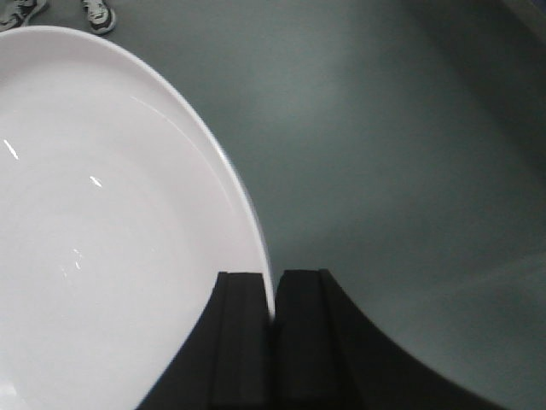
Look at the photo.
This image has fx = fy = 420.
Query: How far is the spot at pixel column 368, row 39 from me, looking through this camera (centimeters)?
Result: 161.6 centimeters
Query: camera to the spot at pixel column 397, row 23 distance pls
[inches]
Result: 65.2 inches
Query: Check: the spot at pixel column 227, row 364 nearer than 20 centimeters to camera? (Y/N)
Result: Y
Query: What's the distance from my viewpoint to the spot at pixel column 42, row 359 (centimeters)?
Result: 17.8 centimeters
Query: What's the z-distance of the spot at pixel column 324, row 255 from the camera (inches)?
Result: 47.0 inches
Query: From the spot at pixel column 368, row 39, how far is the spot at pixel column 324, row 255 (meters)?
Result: 0.896 meters
